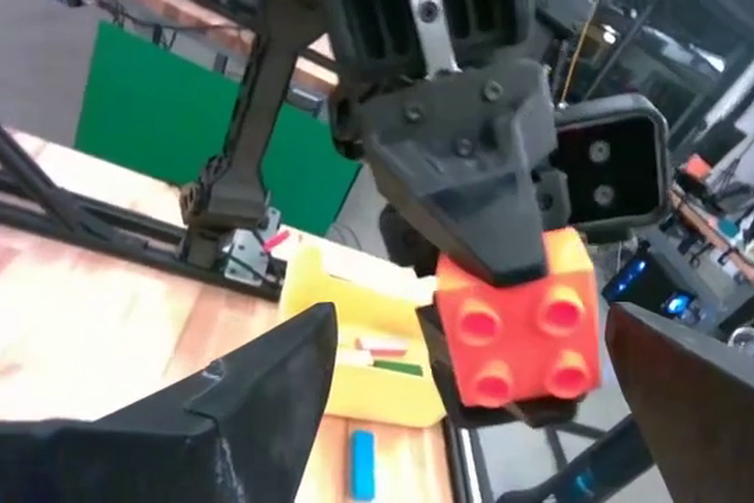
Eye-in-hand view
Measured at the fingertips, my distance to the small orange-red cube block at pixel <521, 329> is 2 centimetres.
